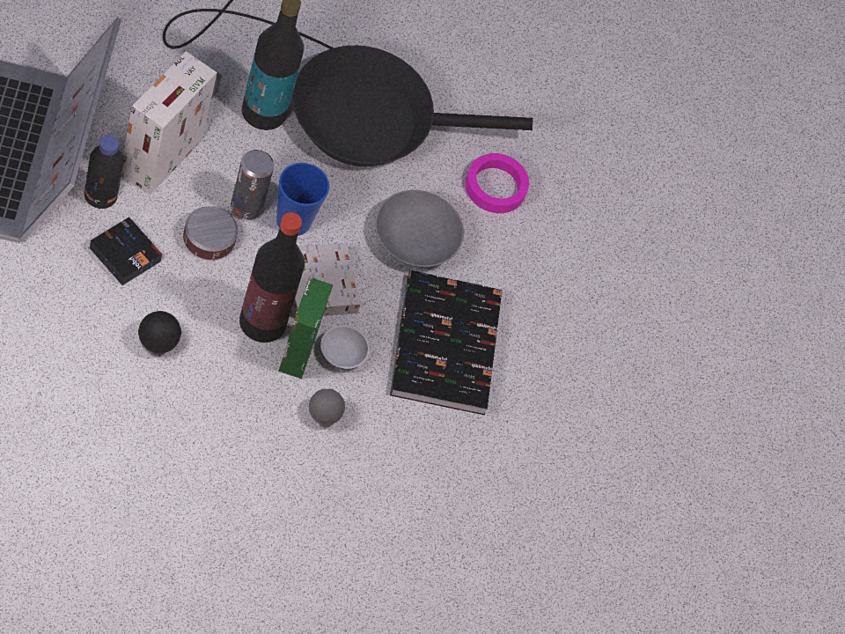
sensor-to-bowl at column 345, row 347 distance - 13.3 feet
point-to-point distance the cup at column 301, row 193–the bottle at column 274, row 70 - 0.7 feet
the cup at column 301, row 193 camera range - 13.6 feet
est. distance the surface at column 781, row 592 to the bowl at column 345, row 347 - 2.6 feet
